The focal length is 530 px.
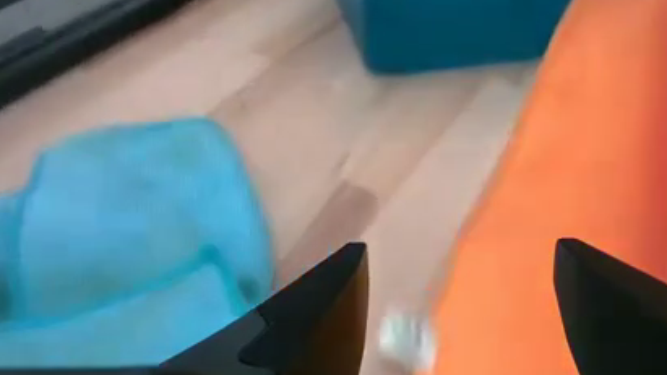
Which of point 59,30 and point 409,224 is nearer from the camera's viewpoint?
point 409,224

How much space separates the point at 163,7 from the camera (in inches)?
15.96

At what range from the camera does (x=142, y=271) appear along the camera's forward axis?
0.24 metres

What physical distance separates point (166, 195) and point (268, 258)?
0.06 meters

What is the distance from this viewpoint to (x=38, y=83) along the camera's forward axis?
358 millimetres

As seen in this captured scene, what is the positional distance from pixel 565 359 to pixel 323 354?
20.8cm

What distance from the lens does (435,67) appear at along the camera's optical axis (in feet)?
1.25

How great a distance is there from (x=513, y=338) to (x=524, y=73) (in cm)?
22.3

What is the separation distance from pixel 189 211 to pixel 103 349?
78 millimetres

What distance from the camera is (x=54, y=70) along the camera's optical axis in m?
0.36

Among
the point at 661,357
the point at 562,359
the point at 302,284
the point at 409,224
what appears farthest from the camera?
the point at 409,224

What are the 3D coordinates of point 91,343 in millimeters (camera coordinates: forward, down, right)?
(227, 62, -95)

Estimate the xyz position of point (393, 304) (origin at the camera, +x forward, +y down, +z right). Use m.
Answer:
(0.274, 0.061, 0.032)

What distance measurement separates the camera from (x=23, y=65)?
0.35 meters

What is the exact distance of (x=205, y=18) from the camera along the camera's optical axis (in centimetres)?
41.2

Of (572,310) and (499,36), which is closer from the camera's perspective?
(572,310)

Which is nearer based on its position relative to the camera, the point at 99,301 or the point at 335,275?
the point at 335,275

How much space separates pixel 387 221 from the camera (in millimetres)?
305

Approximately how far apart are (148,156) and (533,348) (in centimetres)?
22.8

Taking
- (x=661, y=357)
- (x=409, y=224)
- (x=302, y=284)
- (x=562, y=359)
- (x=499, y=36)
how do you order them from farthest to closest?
(x=499, y=36)
(x=409, y=224)
(x=562, y=359)
(x=302, y=284)
(x=661, y=357)

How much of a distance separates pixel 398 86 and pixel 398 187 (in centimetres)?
9.0

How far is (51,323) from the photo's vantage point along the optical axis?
0.23 meters

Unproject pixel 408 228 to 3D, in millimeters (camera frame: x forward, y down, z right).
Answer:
(302, 23, 44)
